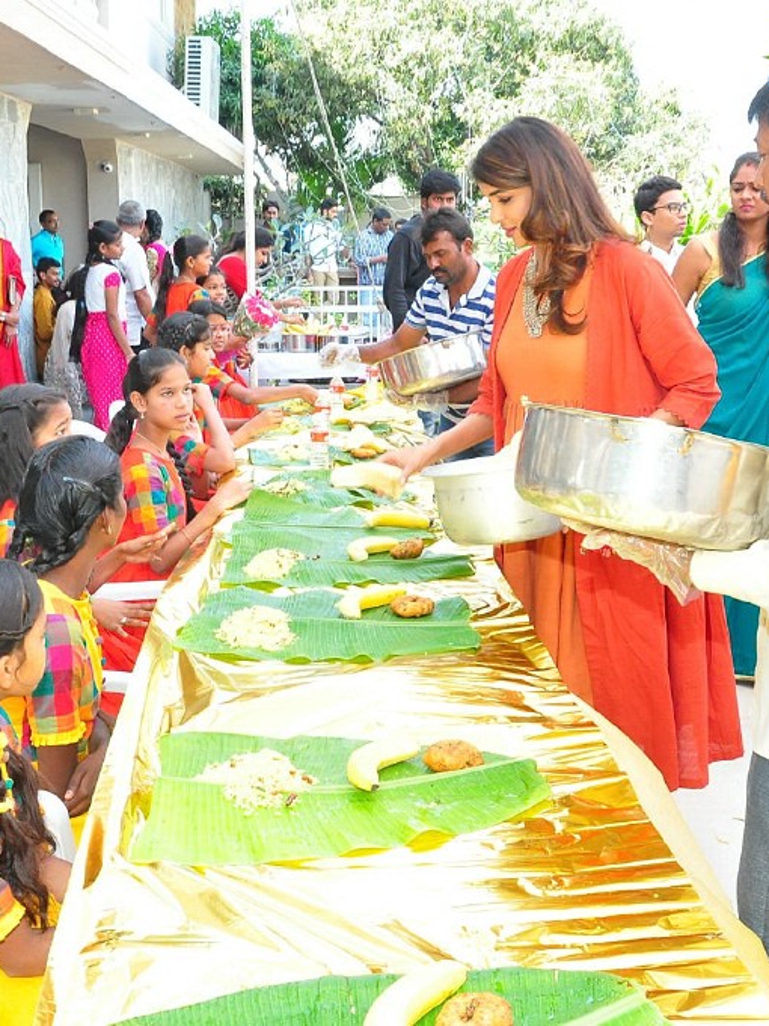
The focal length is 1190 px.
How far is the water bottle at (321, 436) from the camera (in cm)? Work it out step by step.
Edges: (320, 395), (319, 469)
True size: about 26.5 cm
Apparent size = sqrt((320 - 319)^2 + (469 - 395)^2) = 74 px
Depth = focal length * true size / apparent size = 1190 * 26.5 / 74 = 426.1 cm
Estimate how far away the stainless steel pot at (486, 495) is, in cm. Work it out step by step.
Edges: (455, 543), (555, 516)
True size: about 18.8 cm
Apparent size = sqrt((555 - 455)^2 + (543 - 516)^2) = 104 px
Depth = focal length * true size / apparent size = 1190 * 18.8 / 104 = 215.1 cm
